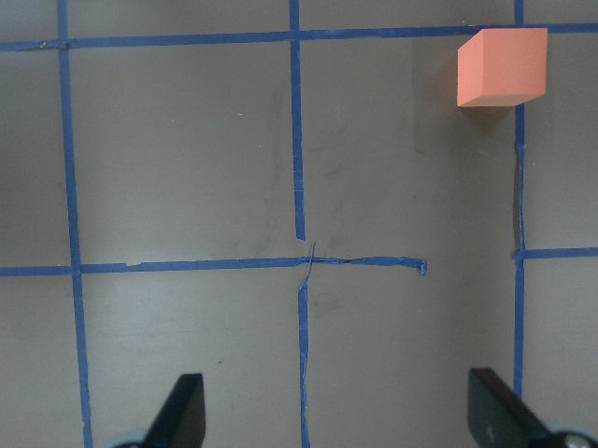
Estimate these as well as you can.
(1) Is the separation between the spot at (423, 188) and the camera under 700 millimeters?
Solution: Yes.
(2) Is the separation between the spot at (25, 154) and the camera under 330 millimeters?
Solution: No.
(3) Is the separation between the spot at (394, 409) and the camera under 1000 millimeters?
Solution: Yes.
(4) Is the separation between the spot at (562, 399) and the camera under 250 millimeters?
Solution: No.
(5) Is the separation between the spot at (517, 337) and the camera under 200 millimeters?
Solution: No.
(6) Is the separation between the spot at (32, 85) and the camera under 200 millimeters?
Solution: No.
